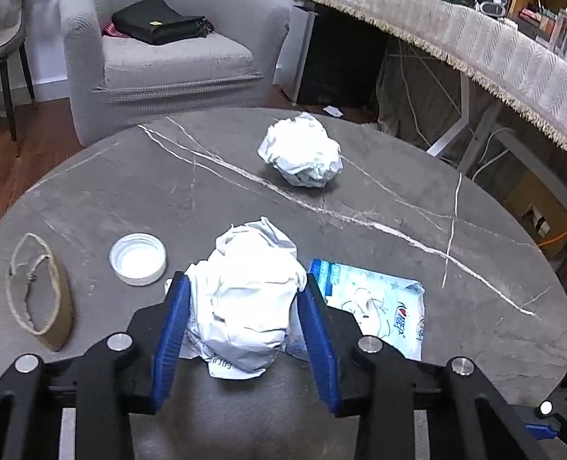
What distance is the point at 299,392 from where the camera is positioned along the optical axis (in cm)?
14.4

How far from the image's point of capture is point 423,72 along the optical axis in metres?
1.286

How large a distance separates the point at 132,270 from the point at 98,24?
2.603 feet

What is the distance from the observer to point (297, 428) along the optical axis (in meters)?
0.131

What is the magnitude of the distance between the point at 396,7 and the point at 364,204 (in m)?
0.976

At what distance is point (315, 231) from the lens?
219mm

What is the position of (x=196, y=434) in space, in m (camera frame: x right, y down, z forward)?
(-0.035, 0.092, 0.119)

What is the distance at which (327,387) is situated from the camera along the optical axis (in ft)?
0.249

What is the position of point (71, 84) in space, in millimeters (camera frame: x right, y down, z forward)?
(-579, -396, 685)

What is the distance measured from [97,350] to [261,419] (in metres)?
0.091

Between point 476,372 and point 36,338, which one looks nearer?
point 476,372

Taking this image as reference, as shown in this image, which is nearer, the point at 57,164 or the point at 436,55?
the point at 436,55

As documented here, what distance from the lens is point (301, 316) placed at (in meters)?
0.109

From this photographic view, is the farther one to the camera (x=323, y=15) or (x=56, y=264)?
(x=323, y=15)

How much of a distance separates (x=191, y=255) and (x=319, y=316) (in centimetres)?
10.9

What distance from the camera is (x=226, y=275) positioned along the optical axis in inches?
4.26

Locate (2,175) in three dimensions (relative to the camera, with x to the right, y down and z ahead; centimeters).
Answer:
(-97.0, -16.5, 80.2)

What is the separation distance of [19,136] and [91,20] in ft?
2.406

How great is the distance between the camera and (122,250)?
164mm

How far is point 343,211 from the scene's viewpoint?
239 mm

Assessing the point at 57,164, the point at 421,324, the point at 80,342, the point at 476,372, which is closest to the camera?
the point at 476,372

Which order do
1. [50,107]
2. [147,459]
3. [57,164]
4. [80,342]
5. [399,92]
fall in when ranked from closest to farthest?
[147,459] → [80,342] → [57,164] → [50,107] → [399,92]

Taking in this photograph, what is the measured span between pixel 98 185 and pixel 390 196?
232 mm
